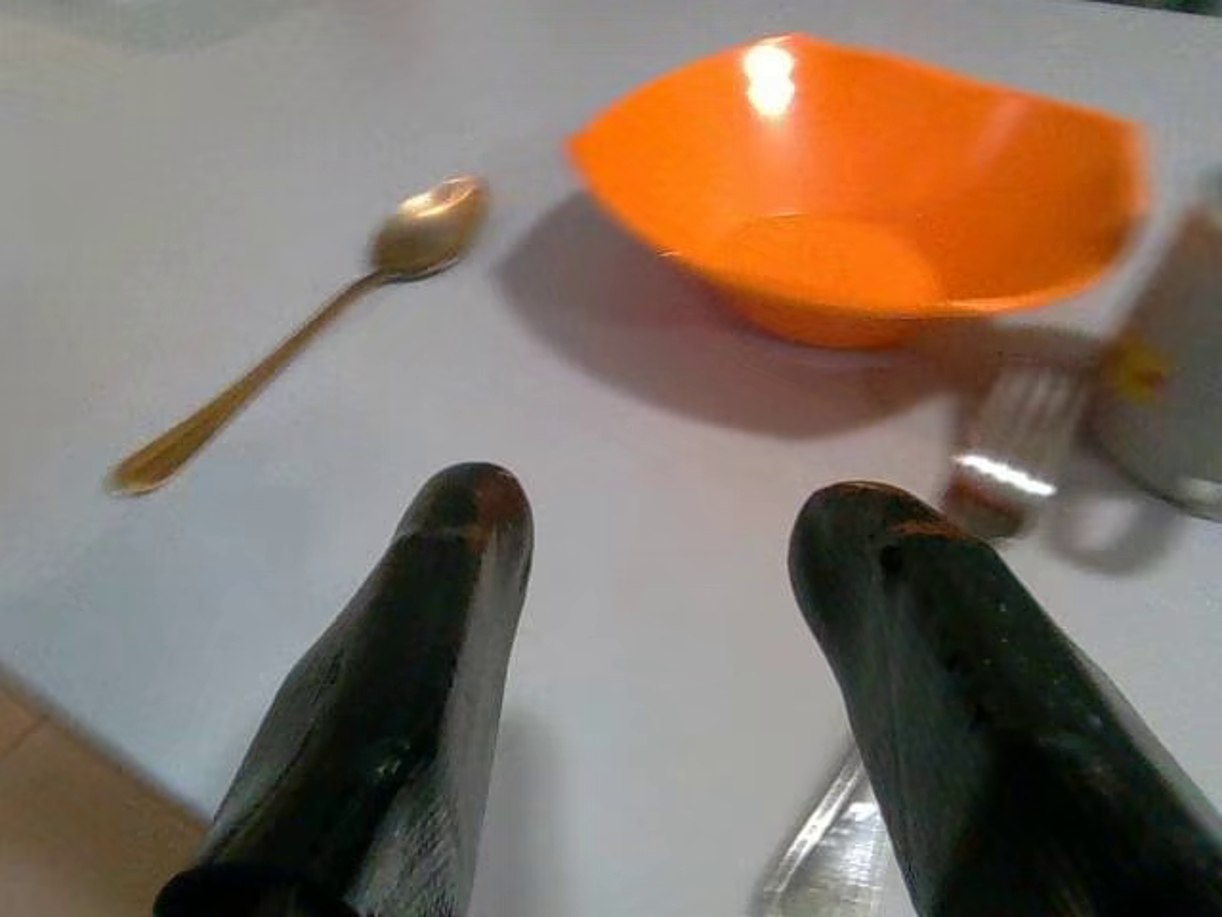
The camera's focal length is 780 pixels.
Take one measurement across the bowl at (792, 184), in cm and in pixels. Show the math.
Physical size ≈ 17.0 cm
Endpoints: (584, 128), (1107, 269)
Apparent size = √((1107 - 584)² + (269 - 128)²) = 542 px
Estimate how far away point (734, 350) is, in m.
0.266
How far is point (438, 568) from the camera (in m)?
0.072
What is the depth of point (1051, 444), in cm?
23.1
